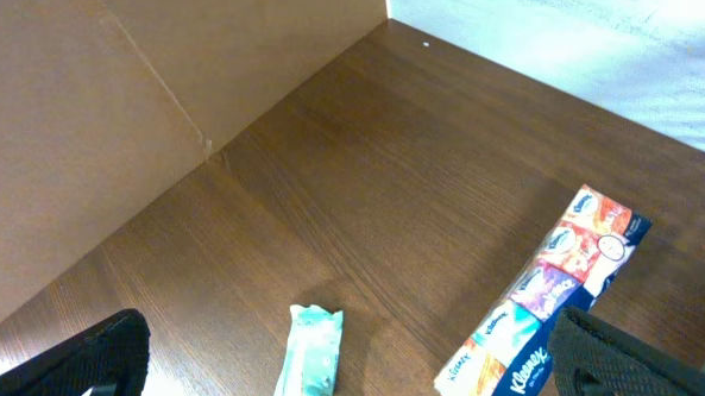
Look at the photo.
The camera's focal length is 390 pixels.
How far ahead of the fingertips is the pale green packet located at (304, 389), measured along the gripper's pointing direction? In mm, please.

That'd be 175 mm.

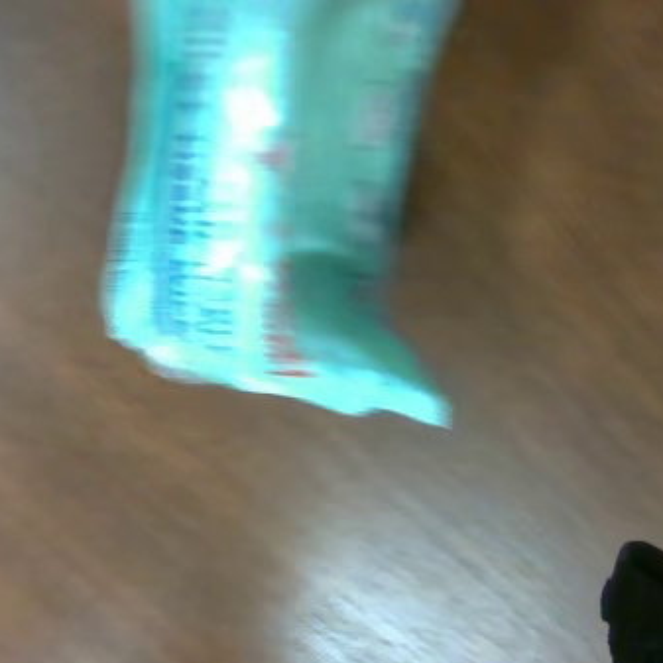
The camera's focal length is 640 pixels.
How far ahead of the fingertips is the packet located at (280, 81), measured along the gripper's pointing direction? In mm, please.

That'd be 38 mm.

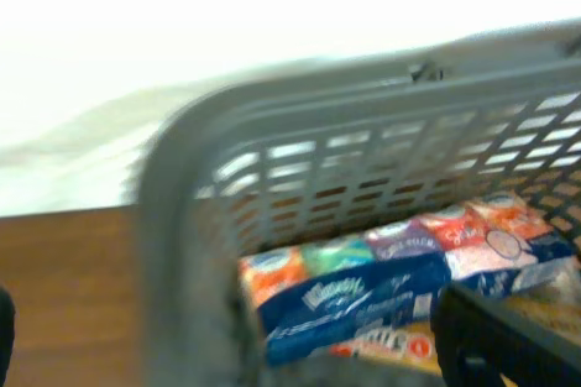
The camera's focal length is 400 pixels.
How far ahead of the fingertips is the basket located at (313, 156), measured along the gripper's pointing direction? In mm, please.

That'd be 159 mm.

